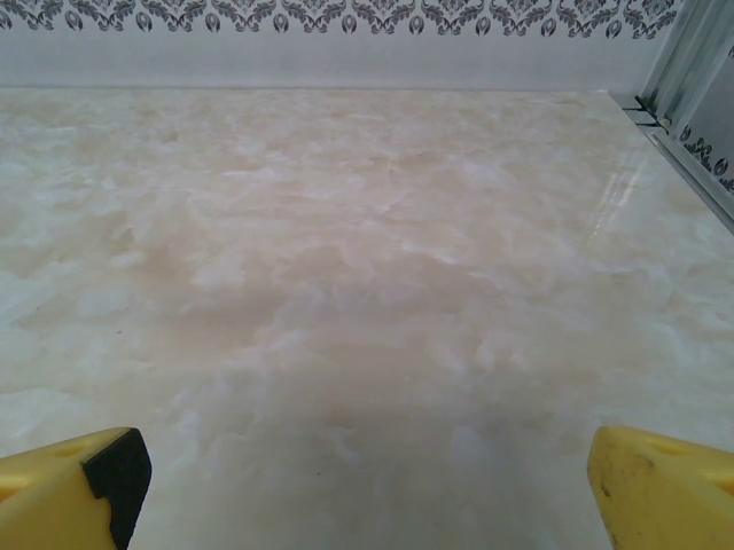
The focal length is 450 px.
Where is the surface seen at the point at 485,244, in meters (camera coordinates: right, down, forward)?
(0.069, -0.020, 0.262)

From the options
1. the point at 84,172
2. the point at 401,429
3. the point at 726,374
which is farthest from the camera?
the point at 84,172

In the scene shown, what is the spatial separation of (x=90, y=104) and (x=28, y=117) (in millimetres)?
45

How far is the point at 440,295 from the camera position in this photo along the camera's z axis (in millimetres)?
234

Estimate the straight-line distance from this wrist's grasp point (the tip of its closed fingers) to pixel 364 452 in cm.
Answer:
9.0

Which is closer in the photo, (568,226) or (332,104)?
(568,226)

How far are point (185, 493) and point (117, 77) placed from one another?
40.7 centimetres

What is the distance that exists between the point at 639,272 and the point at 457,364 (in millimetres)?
127

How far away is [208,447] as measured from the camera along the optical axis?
0.579 feet

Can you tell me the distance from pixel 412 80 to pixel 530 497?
0.381 m

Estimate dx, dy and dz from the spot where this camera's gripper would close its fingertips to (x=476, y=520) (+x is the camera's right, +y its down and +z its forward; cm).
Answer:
(3.9, 5.1, 6.7)

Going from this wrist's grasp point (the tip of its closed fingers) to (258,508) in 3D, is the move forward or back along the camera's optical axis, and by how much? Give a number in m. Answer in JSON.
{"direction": "forward", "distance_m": 0.069}

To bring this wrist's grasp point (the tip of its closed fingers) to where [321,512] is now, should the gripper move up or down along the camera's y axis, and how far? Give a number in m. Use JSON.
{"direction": "down", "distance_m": 0.048}

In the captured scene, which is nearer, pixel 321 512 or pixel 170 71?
pixel 321 512

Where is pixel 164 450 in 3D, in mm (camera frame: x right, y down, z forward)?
(-79, 67, 175)

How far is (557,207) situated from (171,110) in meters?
0.306

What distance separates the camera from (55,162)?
311mm

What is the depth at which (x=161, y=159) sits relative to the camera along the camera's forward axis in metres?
0.316

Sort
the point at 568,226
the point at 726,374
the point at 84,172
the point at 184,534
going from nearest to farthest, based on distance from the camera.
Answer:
the point at 184,534 < the point at 726,374 < the point at 568,226 < the point at 84,172

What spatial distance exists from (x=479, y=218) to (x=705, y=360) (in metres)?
0.136

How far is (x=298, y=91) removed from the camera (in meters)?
0.394

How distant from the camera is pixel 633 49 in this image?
41.7cm

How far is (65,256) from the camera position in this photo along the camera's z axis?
0.814ft

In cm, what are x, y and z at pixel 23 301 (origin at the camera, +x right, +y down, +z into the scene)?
(-17.4, 1.1, 22.5)

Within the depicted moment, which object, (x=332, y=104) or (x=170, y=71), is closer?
(x=332, y=104)

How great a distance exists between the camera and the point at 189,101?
1.235 ft

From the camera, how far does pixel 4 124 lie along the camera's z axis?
34.4cm
